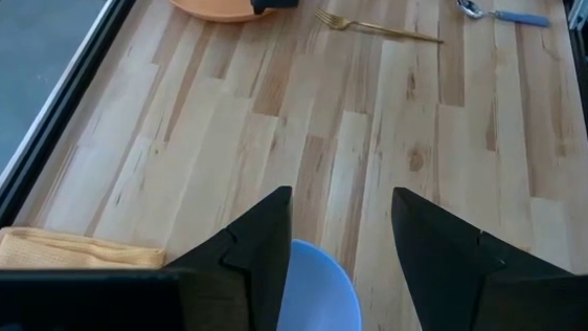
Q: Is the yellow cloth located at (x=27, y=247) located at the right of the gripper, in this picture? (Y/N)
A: N
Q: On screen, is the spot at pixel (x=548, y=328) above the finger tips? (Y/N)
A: N.
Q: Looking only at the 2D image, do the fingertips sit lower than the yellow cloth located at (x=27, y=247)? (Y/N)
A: N.
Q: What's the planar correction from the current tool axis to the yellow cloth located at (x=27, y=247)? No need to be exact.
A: 33 centimetres left / 17 centimetres down.
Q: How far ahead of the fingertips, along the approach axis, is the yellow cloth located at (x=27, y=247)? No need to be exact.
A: Approx. 21 centimetres.
